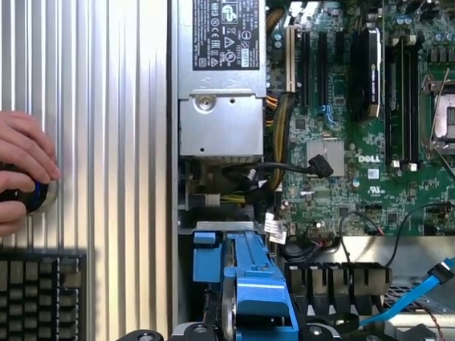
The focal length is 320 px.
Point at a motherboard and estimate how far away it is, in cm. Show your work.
Position in the image: (402, 154)
Endpoints: (373, 11), (379, 229)
Apparent size = √((379 - 373)² + (229 - 11)²) = 218 px
Physical size ≈ 24.2 cm
Depth = focal length · physical size / apparent size = 320 · 24.2 / 218 = 35.5 cm
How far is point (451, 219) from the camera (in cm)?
37.6
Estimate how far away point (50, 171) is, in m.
0.392
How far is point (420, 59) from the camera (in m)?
0.379
